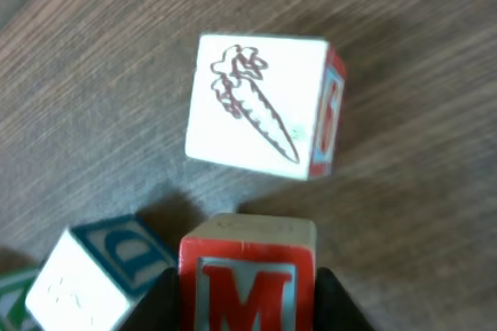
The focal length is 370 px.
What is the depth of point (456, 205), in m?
0.094
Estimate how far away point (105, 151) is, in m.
0.133
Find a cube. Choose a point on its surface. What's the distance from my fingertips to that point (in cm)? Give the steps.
Where the fingertips would meet: pixel (248, 287), depth ≈ 9.5 cm
Cube: pixel (246, 253), depth ≈ 8.0 cm
Ahead = object depth - fingertip depth = 8.0 - 9.5 = -1.5 cm
Right of the fingertips ≈ 0.0 cm
Down from the fingertips ≈ -1.3 cm
Total distance = sqrt(ahead^2 + right^2 + down^2) = sqrt((-1.5)^2 + 0.0^2 + (-1.3)^2) = 2.0 cm
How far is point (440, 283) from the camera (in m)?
0.096
